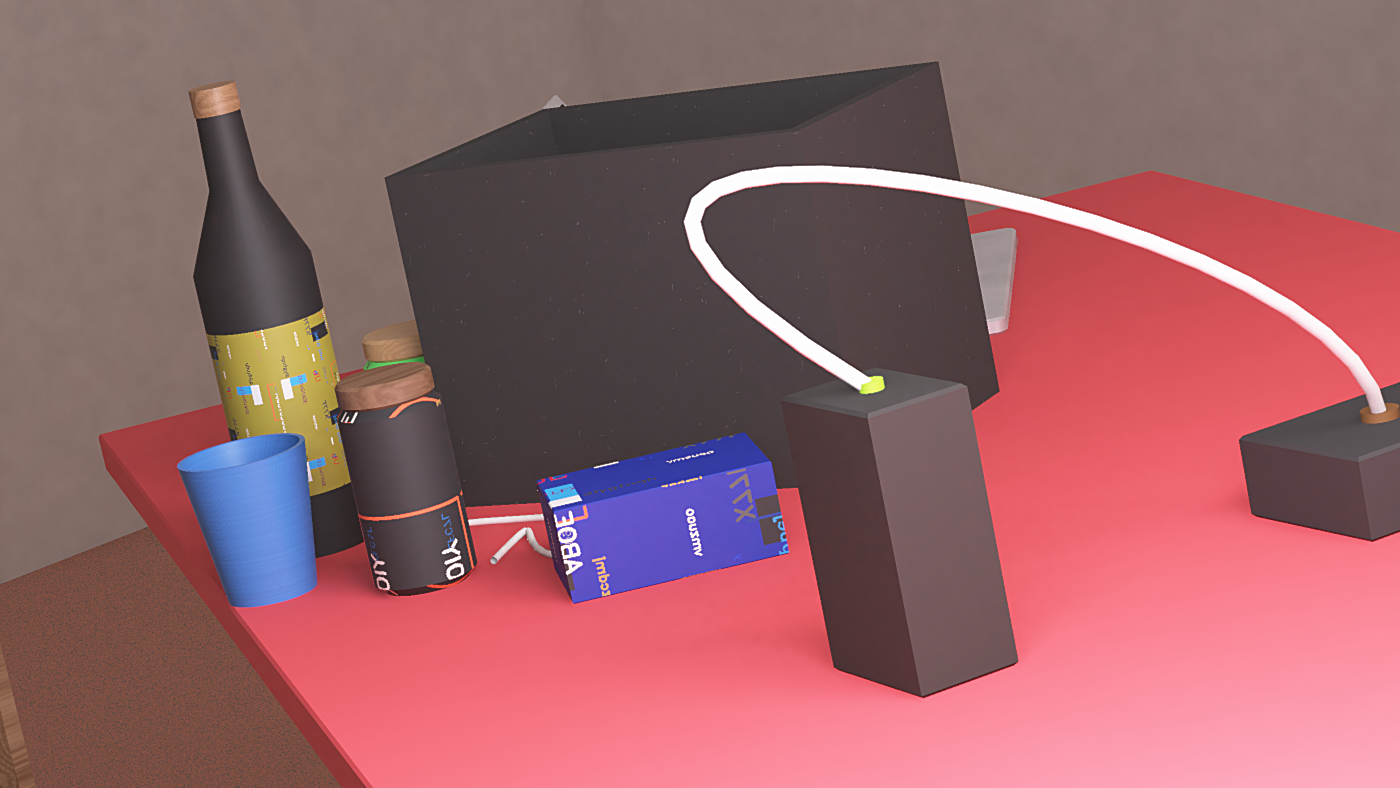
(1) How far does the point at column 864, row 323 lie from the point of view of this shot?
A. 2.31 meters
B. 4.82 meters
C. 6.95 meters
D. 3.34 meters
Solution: A.
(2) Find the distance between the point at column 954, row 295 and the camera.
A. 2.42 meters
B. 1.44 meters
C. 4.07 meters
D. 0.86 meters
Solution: A.
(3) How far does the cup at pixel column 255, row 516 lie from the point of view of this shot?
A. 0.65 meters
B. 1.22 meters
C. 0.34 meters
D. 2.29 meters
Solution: D.
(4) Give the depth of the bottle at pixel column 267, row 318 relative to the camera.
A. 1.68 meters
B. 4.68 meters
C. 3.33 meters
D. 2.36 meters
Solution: D.
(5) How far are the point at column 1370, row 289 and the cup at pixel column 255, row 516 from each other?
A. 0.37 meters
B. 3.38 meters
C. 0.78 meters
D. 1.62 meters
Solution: C.
